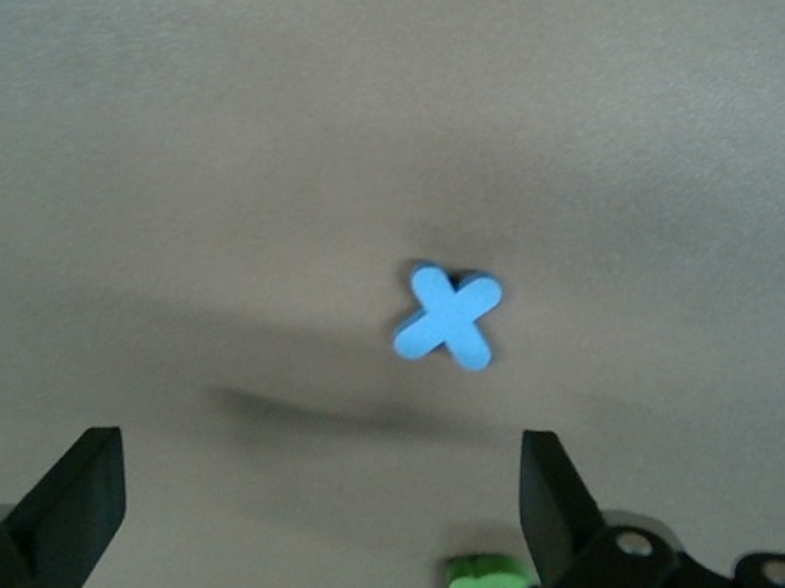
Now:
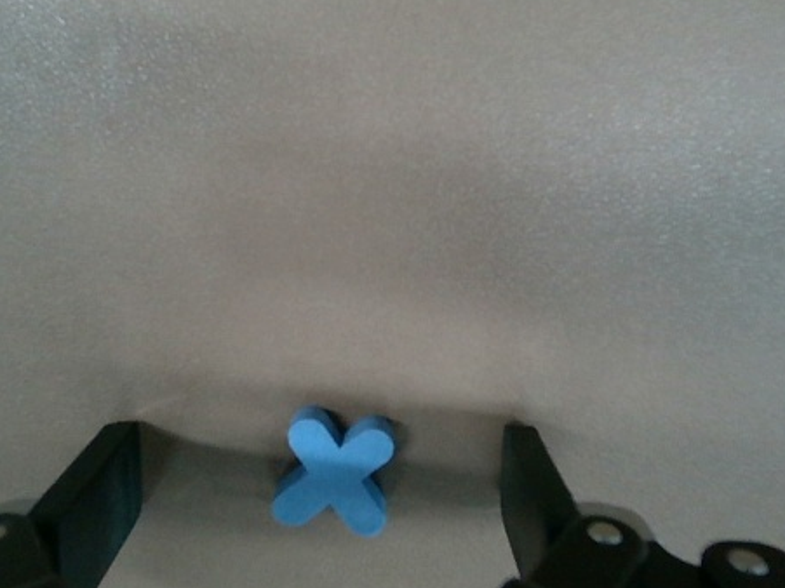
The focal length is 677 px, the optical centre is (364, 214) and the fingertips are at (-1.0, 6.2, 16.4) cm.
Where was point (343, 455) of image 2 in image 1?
[459, 299]
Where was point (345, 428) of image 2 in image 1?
[457, 280]
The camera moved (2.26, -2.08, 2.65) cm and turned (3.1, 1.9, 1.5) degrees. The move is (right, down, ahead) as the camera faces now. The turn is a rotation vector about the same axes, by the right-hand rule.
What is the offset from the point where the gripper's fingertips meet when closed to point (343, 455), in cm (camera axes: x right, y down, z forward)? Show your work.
In image 1: (459, 299)
Lens distortion: small
Without the rotation = (459, 299) rotated by (-3.1, -1.9, -1.5) degrees = (440, 334)
Disparity in y = 334 − 455 = -121 px
Pixels from centre = 334 − 214 = 120 px
Depth = (focal length × move down − pixels from centre × move ahead) ÷ disparity = (677 × (-2.08) − 120 × 2.65) ÷ (-121) = (-1408.16 − 318) ÷ (-121) = -1726.16 ÷ (-121) = 14.3 cm
Right of the camera = (x − centre x) × depth ÷ focal length = (343 − 364) × 14.3 ÷ 677 = -0.4 cm
Down from the camera = (y − centre y) × depth ÷ focal length = (455 − 214) × 14.3 ÷ 677 = 5.1 cm
Offset = (right, down, depth) − fingertips = (-0.4, 5.1, 14.3) − (-1.0, 6.2, 16.4) = (0.6, -1.1, -2.1) cm
Between the fingers? maybe
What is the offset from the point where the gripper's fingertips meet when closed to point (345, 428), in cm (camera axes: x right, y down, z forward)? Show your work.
In image 1: (457, 280)
Lens distortion: small
Without the rotation = (457, 280) rotated by (-3.1, -1.9, -1.5) degrees = (437, 315)
Disparity in y = 315 − 428 = -113 px
Pixels from centre = 315 − 214 = 101 px
Depth = (focal length × move down − pixels from centre × move ahead) ÷ disparity = (677 × (-2.08) − 101 × 2.65) ÷ (-113) = (-1408.16 − 267.65) ÷ (-113) = -1675.81 ÷ (-113) = 14.8 cm
Right of the camera = (x − centre x) × depth ÷ focal length = (345 − 364) × 14.8 ÷ 677 = -0.4 cm
Down from the camera = (y − centre y) × depth ÷ focal length = (428 − 214) × 14.8 ÷ 677 = 4.7 cm
Offset = (right, down, depth) − fingertips = (-0.4, 4.7, 14.8) − (-1.0, 6.2, 16.4) = (0.6, -1.5, -1.6) cm
Between the fingers? maybe
